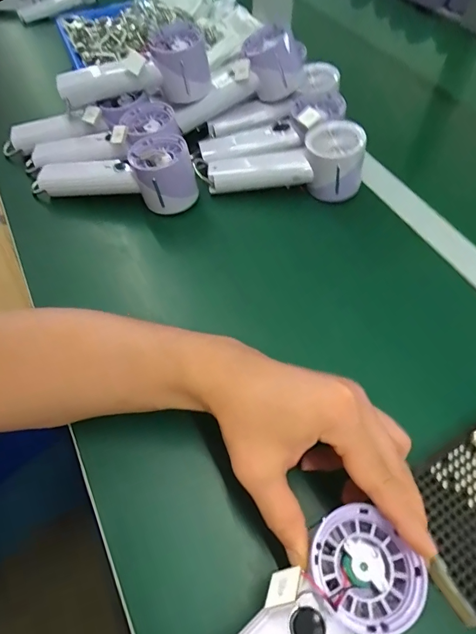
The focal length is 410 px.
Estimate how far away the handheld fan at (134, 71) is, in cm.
46.1
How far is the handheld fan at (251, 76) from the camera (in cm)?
49.4
